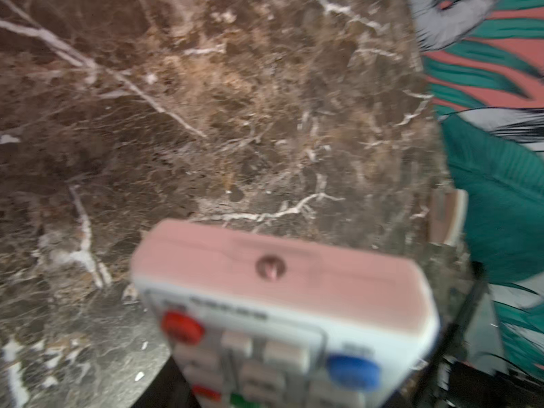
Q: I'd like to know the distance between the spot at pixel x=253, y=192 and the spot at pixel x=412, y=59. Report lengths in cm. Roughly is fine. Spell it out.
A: forty-five centimetres
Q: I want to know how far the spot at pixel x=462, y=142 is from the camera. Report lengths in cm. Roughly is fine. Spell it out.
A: fifty-three centimetres
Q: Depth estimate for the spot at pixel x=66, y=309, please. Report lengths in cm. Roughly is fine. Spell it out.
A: fifteen centimetres
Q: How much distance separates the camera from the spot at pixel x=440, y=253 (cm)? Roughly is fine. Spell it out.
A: forty-six centimetres
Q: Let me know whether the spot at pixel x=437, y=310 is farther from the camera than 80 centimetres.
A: no
